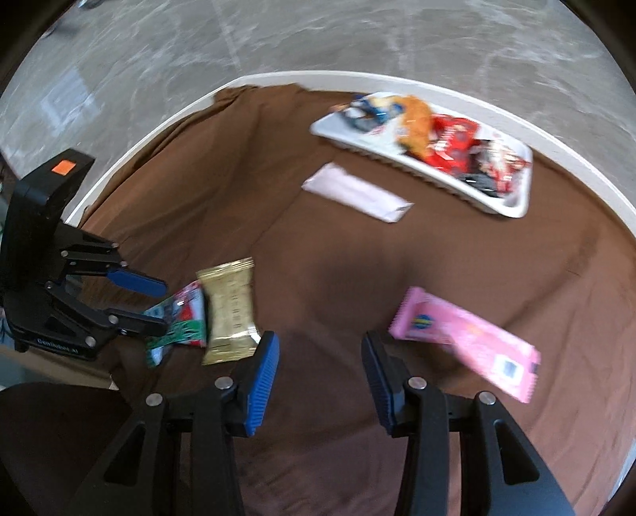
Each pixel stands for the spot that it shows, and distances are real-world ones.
The Euclidean distance from the spot at pixel <384, 293> to the spot at pixel <444, 291> measures 52 mm.
Seen from the camera, the spot at pixel <376, 135> lies at a depth of 242 mm.
Between the spot at pixel <470, 108> and the spot at pixel <179, 133>, the greater distance from the camera belongs to the spot at pixel <179, 133>.
Relative to the camera, the spot at pixel <342, 422> sits at a depth of 148 mm.
Between the spot at pixel <283, 397> and the spot at pixel <384, 293>, the one lying at greater depth is the spot at pixel <384, 293>.
The distance of the spot at pixel <470, 108> from the spot at pixel <376, 135> is about 202 mm.
